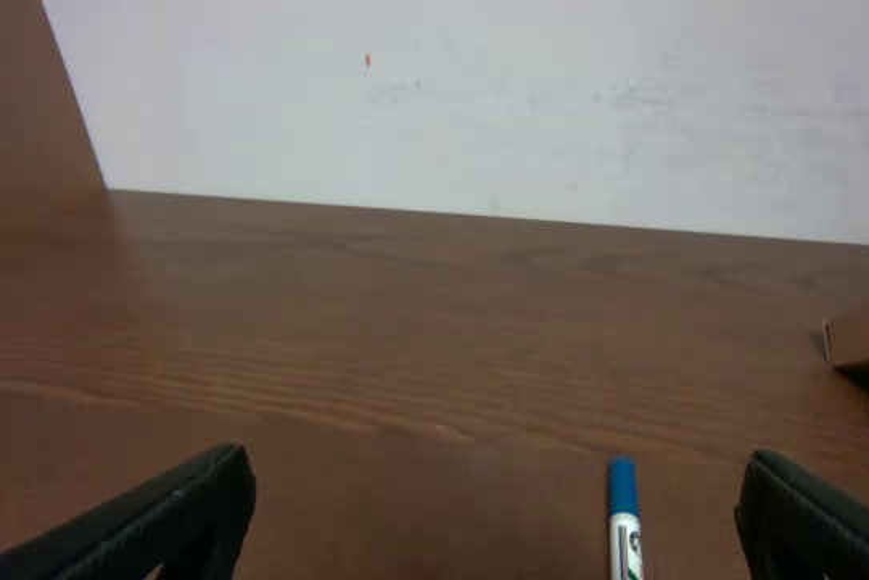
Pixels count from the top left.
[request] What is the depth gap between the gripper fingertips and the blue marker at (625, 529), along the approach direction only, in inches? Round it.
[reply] 4 inches
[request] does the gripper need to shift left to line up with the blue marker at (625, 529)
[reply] Nope
